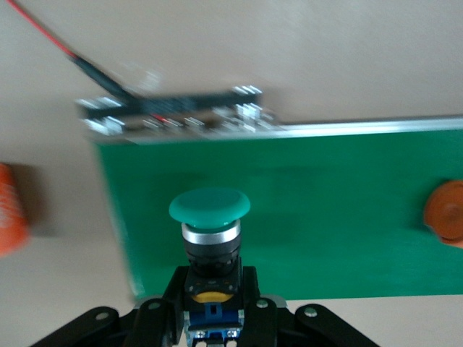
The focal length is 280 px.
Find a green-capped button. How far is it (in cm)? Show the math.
Pixel: (203, 207)
Opposite edges: (169, 208), (249, 208)
Apparent size = 249 - 169 = 80 px
Actual size: about 3.9 cm
Depth = focal length * actual size / apparent size = 280 * 3.9 / 80 = 13.7 cm
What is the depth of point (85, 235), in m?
0.303
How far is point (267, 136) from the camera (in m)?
0.186
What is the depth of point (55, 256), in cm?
31.5
